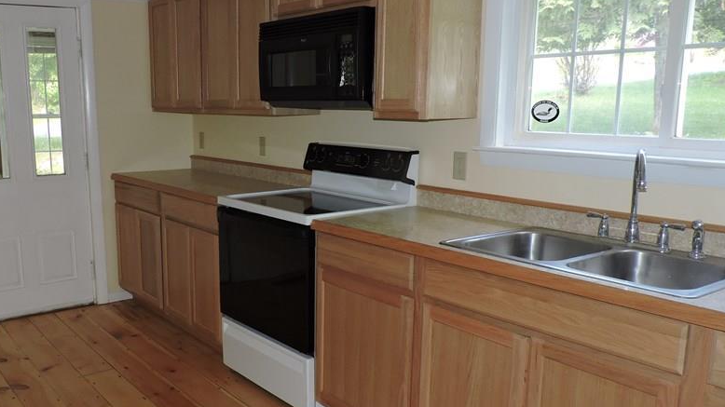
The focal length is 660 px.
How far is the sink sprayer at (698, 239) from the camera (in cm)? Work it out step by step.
Opposite edges: (698, 220), (697, 258)
Actual size ≈ 12.1 cm
Apparent size = √((698 − 697)² + (258 − 220)²) = 38 px
Depth = focal length × actual size ÷ apparent size = 660 × 12.1 ÷ 38 = 210.2 cm
